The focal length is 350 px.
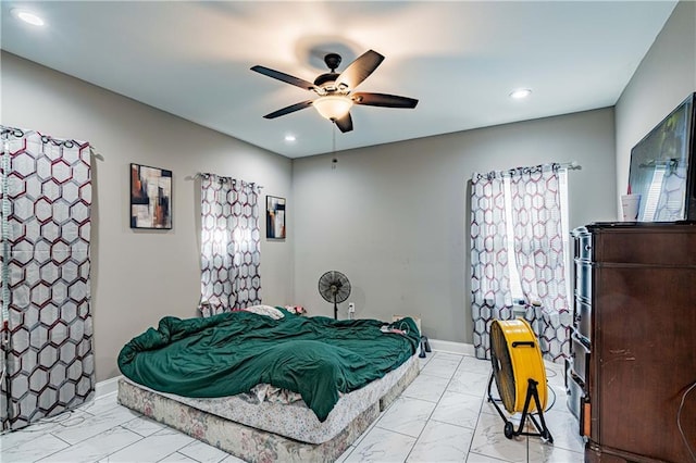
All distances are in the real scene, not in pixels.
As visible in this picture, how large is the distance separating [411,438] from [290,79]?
2.44 metres

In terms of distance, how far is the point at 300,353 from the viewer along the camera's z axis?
6.91ft

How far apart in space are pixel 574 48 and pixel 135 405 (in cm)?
411

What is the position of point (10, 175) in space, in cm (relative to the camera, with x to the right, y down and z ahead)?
(-232, -39, 238)

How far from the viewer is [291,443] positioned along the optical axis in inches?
75.5

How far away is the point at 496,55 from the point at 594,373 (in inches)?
82.6

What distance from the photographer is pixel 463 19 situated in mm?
2061

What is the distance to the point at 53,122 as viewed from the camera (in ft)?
8.72

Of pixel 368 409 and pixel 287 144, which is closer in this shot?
pixel 368 409

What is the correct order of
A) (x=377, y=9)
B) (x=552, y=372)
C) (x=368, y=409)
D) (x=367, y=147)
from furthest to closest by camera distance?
(x=367, y=147) → (x=552, y=372) → (x=368, y=409) → (x=377, y=9)

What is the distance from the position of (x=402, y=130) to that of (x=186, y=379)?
3.28 m

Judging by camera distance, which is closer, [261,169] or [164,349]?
[164,349]

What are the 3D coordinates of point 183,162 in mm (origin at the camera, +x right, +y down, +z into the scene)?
(-1739, -729, 3652)

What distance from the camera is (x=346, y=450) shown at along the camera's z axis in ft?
7.02

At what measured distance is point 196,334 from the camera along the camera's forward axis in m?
3.07

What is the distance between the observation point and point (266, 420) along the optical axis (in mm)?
2016

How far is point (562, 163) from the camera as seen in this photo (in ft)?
11.7

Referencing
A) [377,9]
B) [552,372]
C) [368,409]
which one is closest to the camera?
[377,9]

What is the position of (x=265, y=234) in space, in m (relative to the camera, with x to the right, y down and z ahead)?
(-1.13, 0.04, 4.75)

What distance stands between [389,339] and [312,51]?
2.38 m

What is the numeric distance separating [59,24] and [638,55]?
150 inches

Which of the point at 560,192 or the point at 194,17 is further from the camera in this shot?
the point at 560,192

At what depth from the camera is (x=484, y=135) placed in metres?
3.97
